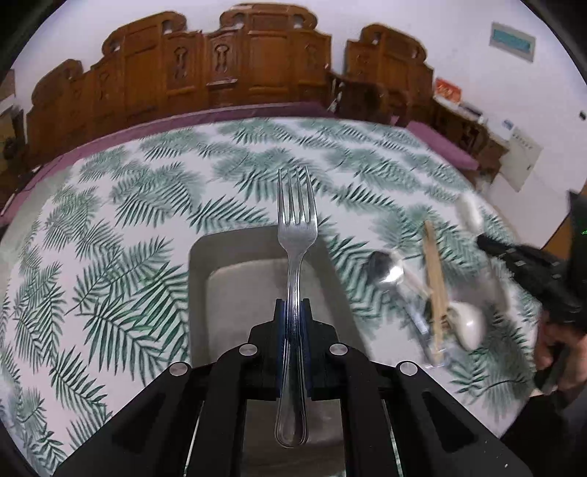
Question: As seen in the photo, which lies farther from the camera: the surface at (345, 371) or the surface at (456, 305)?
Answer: the surface at (456, 305)

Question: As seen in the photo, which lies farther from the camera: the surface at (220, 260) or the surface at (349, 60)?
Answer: the surface at (349, 60)

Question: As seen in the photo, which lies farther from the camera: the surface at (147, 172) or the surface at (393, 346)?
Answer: the surface at (147, 172)

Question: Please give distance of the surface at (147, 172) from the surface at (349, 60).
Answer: 129.0 centimetres

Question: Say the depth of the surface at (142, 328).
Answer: 18.2 centimetres

